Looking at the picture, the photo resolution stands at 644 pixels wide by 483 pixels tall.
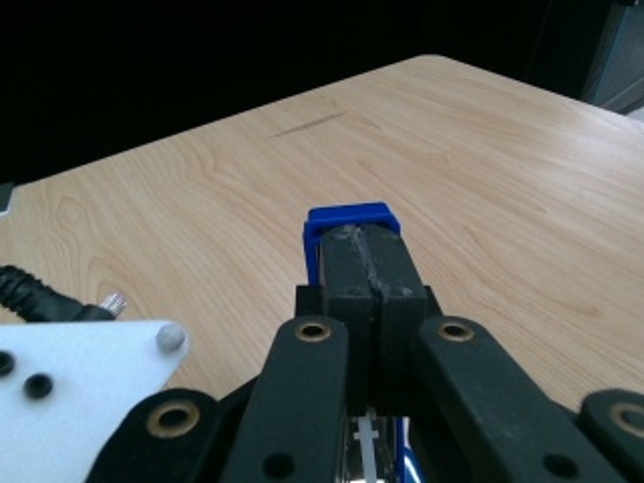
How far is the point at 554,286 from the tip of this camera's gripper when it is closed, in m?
0.198

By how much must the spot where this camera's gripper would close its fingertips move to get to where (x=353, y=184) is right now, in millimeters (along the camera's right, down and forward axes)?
(16, -53, 244)

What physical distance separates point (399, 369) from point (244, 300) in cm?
19.8

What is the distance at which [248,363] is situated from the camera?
234 mm

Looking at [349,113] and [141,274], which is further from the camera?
[349,113]

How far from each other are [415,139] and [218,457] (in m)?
0.383

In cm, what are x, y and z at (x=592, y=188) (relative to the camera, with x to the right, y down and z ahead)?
(20.6, -4.1, 33.1)

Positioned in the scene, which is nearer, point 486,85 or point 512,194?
point 512,194

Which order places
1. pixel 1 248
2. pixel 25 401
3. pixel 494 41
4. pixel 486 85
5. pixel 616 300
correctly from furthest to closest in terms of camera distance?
1. pixel 494 41
2. pixel 486 85
3. pixel 1 248
4. pixel 616 300
5. pixel 25 401

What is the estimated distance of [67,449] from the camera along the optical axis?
0.069 m

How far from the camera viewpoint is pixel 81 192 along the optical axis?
373 millimetres

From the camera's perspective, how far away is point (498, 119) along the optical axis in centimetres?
42.4

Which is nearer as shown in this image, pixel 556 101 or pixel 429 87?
pixel 556 101

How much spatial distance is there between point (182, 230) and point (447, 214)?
0.640 feet

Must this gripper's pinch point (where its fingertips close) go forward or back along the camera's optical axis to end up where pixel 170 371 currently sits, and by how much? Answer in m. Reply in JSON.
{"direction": "back", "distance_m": 0.027}

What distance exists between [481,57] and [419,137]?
38.00 inches

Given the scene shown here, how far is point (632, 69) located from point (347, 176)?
159.6 centimetres

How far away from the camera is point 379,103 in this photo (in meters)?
0.467

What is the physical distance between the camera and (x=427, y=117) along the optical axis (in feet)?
1.429

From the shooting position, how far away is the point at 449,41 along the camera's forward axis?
1.099m

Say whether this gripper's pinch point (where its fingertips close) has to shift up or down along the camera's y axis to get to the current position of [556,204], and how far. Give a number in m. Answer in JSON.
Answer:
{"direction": "up", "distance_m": 0.034}

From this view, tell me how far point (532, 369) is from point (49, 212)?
36.3 centimetres

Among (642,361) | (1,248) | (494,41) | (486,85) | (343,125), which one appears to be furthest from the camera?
(494,41)

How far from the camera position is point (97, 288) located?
0.929 ft

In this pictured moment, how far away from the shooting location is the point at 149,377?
0.082 m

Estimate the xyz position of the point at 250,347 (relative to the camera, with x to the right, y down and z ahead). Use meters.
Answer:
(-0.039, 0.058, 0.241)

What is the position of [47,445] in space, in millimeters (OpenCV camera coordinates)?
(-43, 32, 68)
